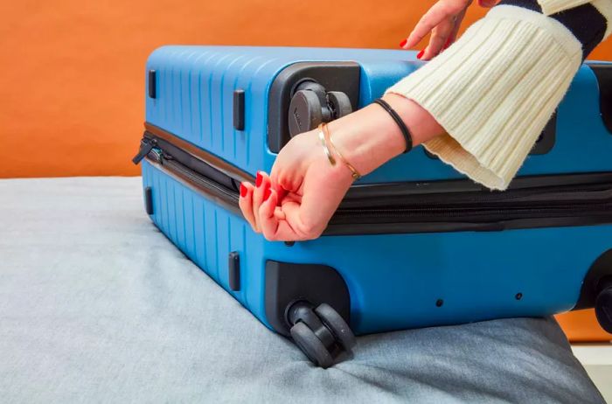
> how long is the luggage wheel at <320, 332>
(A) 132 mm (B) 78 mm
(B)
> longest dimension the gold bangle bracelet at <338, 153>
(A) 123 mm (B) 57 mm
(B)
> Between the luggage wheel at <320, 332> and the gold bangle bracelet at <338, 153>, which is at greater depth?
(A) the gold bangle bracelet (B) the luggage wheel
(B)
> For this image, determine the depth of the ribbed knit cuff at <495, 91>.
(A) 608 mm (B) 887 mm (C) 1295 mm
(B)
